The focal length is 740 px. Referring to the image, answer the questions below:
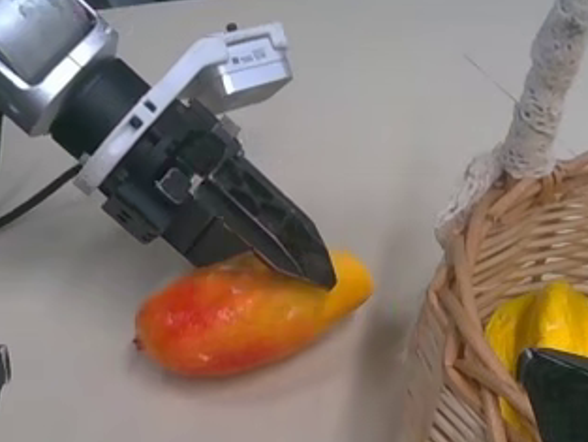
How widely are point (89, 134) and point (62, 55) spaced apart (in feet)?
0.109

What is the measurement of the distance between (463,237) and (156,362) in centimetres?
14.2

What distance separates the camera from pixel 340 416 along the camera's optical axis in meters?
0.333

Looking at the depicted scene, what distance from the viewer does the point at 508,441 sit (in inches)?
8.56

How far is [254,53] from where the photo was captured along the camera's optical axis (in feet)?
1.125

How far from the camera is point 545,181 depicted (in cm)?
30.0

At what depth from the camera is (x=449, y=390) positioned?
234 mm

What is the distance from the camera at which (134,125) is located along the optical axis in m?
0.301

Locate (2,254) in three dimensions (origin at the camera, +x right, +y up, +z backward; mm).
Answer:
(-169, -19, -418)

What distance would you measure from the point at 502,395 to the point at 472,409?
1.3 centimetres

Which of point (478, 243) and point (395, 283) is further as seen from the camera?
point (395, 283)

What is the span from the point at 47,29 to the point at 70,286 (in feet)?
0.487

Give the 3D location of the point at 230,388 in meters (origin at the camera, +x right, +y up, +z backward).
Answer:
(-0.030, -0.079, -0.344)

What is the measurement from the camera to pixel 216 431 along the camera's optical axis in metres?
0.324

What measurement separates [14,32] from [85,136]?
4.9 cm

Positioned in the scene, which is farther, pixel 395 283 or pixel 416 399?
pixel 395 283

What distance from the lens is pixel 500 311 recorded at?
31.1 cm

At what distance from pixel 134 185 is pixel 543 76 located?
15.8 centimetres

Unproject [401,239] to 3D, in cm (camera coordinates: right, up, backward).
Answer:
(6.0, -1.1, -43.3)

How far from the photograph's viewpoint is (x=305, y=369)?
0.354 metres
